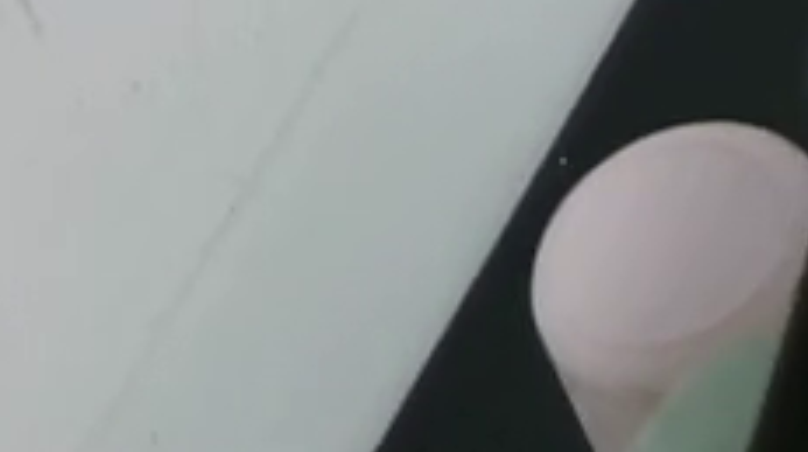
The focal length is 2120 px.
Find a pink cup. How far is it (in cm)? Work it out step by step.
Position in the image: (662, 243)
Endpoints: (555, 360), (805, 152)
Apparent size = √((805 - 555)² + (360 - 152)²) = 325 px
Real size ≈ 6.1 cm
Distance = focal length · real size / apparent size = 2120 · 6.1 / 325 = 39.8 cm
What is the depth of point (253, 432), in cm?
58.2
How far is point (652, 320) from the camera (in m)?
0.390
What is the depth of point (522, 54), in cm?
63.7
